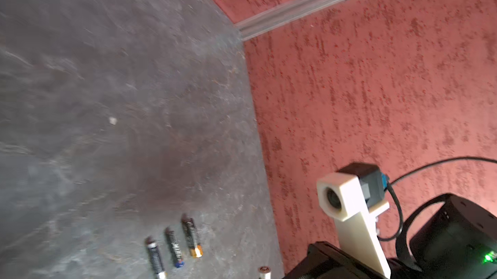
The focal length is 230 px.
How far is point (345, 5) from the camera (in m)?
0.623
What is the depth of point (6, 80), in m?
0.162
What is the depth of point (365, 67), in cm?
62.2
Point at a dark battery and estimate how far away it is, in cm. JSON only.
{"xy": [191, 233], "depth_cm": 30.9}
